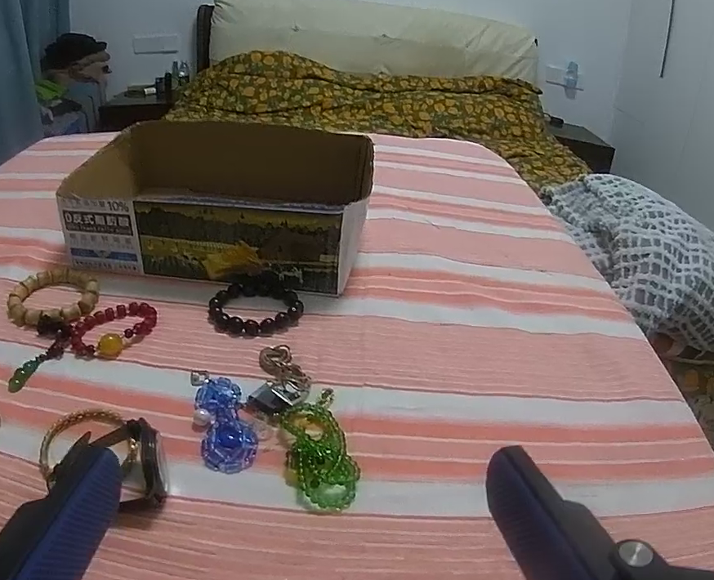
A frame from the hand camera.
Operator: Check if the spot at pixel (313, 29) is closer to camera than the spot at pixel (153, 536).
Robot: no
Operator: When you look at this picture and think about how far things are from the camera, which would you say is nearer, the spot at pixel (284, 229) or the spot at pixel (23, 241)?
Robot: spot at pixel (284, 229)
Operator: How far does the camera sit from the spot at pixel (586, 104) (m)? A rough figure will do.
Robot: 2.6
